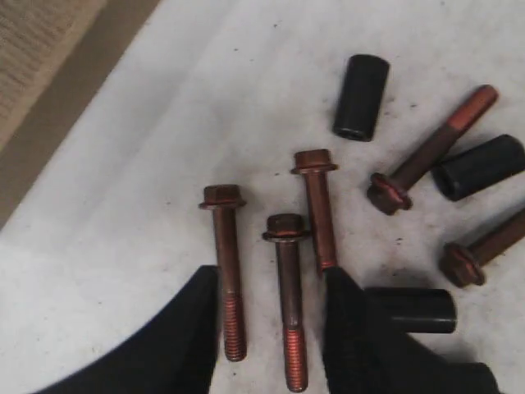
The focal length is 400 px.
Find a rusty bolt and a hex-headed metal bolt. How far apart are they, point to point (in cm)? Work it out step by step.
Rusty bolt: at (312, 163), depth ≈ 16.6 cm
Hex-headed metal bolt: at (462, 263), depth ≈ 16.6 cm
Gap in the image plane ≈ 7.3 cm
Depth gap = 16.6 - 16.6 = 0.0 cm
Distance = √(gap in the image plane² + depth gap²) = √(7.3² + 0.0²) = 7.3 cm
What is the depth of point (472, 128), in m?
0.18
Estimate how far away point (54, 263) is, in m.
0.18
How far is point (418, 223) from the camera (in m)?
0.18
